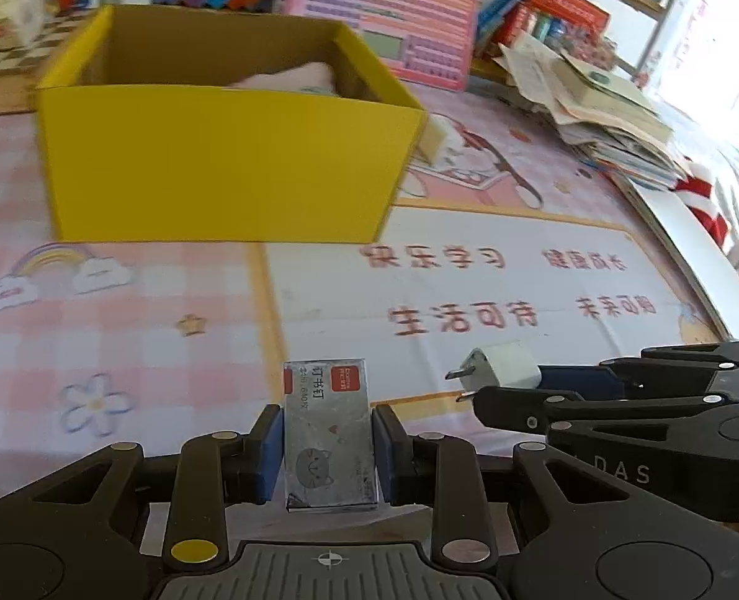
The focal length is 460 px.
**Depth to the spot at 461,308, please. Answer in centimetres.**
About 34.7 cm

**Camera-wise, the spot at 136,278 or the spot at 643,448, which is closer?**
The spot at 643,448

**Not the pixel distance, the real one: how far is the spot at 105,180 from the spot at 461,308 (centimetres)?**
About 26.5 cm

